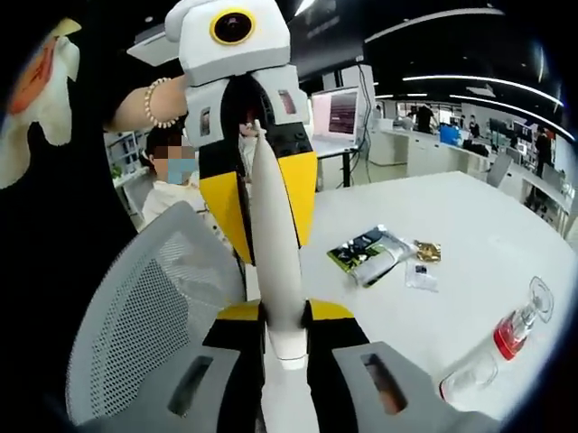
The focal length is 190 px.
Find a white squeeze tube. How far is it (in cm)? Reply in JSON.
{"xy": [275, 245], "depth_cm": 8.6}
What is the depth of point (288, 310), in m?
0.086
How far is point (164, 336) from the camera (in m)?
0.156
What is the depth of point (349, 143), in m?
0.657
